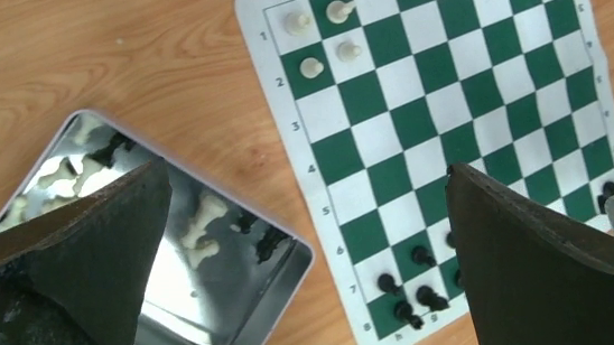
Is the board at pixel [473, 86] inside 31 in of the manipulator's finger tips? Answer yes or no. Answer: Yes.
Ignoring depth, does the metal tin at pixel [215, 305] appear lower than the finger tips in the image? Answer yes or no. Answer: Yes.
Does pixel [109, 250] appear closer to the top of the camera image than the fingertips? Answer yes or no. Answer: No.
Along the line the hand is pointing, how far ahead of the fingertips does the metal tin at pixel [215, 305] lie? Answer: Approximately 3.9 cm.
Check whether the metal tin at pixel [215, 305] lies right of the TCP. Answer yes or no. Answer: No.
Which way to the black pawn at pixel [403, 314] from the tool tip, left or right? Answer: Right.
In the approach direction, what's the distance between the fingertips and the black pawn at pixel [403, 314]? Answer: Approximately 4.8 cm.
